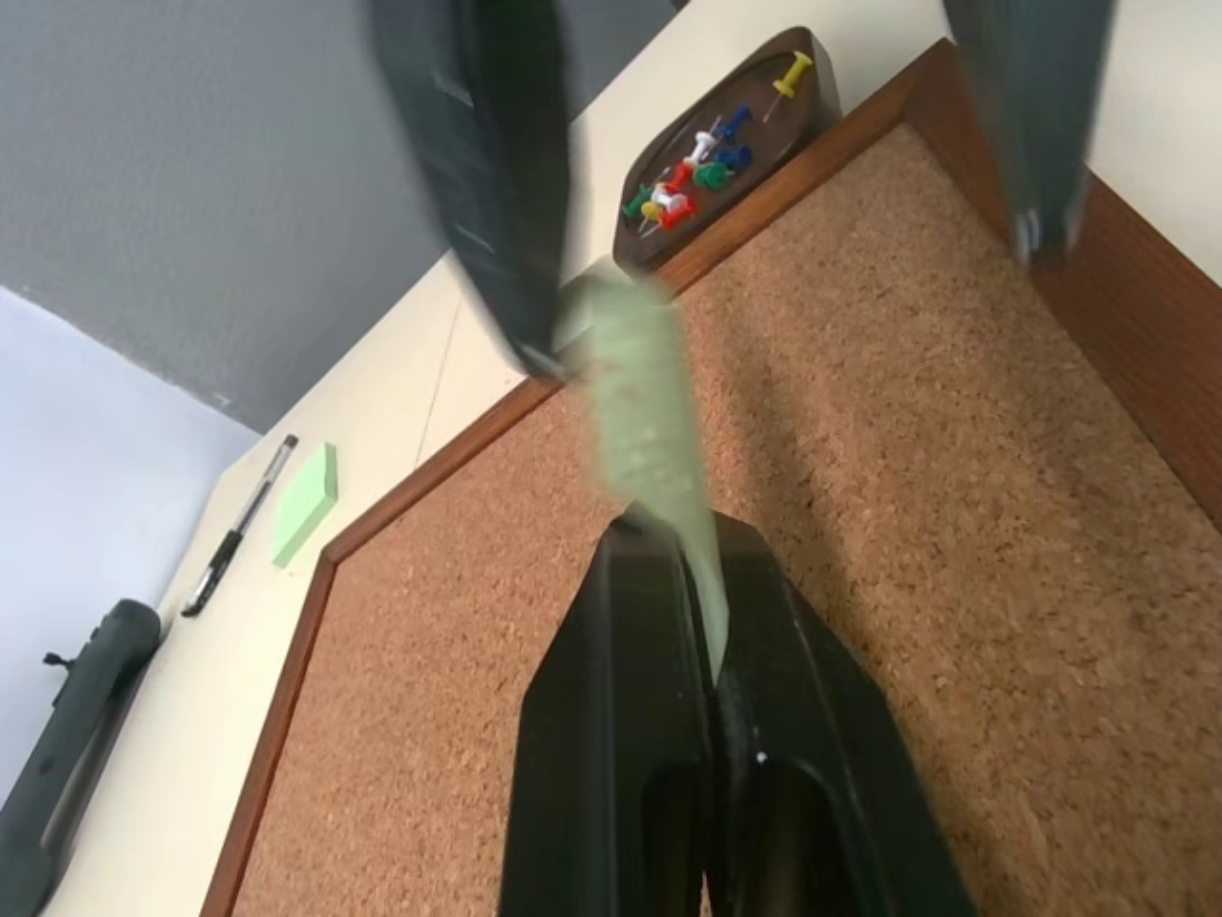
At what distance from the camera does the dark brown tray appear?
Close to 23.0 centimeters.
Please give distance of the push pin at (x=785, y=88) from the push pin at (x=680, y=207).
About 4.9 centimeters.
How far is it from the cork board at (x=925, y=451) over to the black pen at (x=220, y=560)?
Approximately 52.2 centimeters.
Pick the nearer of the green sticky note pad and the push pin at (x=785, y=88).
The nearer one is the push pin.
